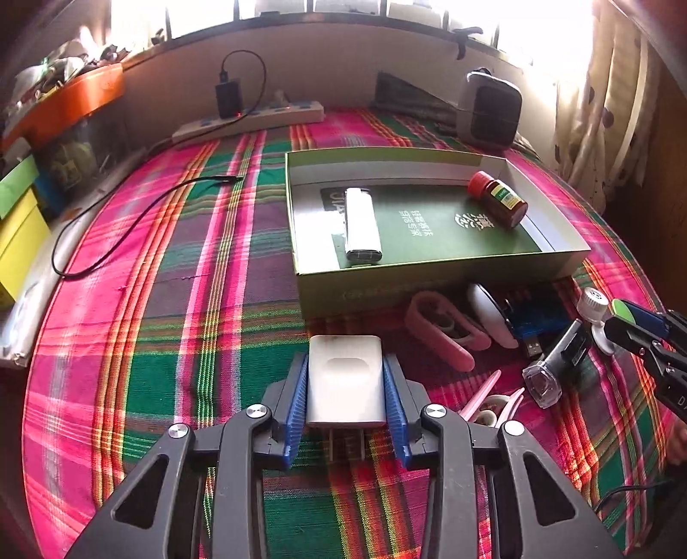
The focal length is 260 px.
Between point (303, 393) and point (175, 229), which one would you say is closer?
point (303, 393)

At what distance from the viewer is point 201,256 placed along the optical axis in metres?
0.175

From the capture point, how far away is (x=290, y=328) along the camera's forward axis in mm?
142

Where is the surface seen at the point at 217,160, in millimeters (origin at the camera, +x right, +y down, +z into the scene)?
(-162, -170, 282)

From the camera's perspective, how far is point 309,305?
13.4cm

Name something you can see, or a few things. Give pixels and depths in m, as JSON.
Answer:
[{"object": "jar", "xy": [498, 198], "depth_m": 0.195}, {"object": "lighter", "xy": [362, 224], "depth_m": 0.178}, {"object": "white charger", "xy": [344, 379], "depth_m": 0.106}, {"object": "box", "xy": [429, 275], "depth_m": 0.132}]

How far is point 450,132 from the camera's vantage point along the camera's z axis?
38.4 centimetres

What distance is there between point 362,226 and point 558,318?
15.2cm

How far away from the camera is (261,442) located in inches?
2.71

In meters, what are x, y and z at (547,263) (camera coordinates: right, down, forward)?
(0.147, -0.021, 0.149)

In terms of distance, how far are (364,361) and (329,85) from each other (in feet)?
1.726

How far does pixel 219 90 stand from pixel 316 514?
19.87 inches

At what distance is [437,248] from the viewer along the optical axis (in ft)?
0.600

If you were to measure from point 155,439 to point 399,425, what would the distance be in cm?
12.3

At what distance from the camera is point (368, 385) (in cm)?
10.5

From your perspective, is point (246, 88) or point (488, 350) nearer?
point (488, 350)

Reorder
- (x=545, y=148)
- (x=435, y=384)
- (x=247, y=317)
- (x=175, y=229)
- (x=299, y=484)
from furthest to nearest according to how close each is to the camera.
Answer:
1. (x=545, y=148)
2. (x=175, y=229)
3. (x=247, y=317)
4. (x=435, y=384)
5. (x=299, y=484)

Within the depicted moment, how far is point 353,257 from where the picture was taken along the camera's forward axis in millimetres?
165
